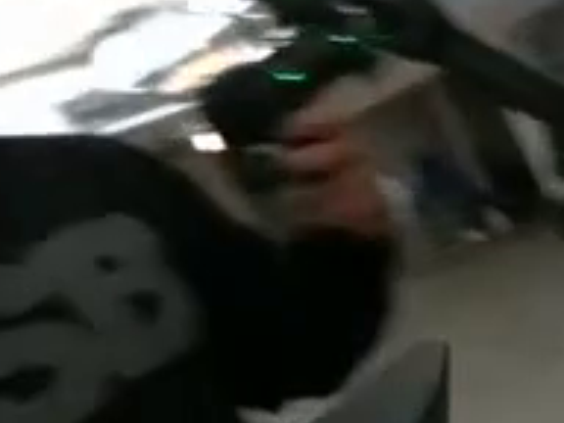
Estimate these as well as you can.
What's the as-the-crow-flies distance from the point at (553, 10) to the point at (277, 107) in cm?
Around 498.5 cm, point to point.

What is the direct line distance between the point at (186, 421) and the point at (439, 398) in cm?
roughly 60.3 cm

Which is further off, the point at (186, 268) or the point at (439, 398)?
It's the point at (186, 268).

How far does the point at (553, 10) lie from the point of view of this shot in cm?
The depth is 528.8 cm.

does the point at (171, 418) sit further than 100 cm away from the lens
No.

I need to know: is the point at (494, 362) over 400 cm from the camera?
Yes.

